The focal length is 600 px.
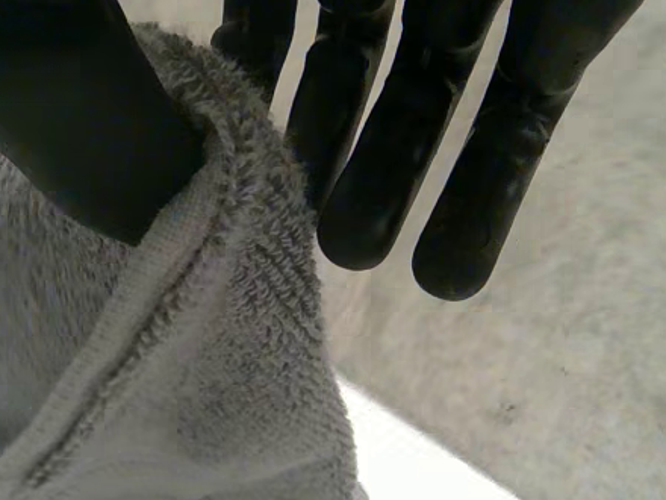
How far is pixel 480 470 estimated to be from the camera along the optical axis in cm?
65.2

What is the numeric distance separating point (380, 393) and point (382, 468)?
15.9cm

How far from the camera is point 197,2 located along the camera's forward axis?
816 mm

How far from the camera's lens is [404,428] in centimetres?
63.7

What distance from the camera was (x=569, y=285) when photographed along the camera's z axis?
62.6 centimetres

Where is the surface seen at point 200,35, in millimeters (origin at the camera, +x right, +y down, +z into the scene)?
(-181, -291, 811)

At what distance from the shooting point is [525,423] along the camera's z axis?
63.6cm

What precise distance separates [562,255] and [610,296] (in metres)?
0.059

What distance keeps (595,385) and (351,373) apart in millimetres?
258

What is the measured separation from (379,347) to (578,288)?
0.220m

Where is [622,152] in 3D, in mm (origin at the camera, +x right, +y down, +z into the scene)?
(278, -93, 612)

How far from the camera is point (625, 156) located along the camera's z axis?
24.04 inches

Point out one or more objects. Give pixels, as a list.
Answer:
- towel (215, 396)

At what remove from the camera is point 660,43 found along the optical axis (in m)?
0.604

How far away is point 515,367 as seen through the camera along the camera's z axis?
0.642 m
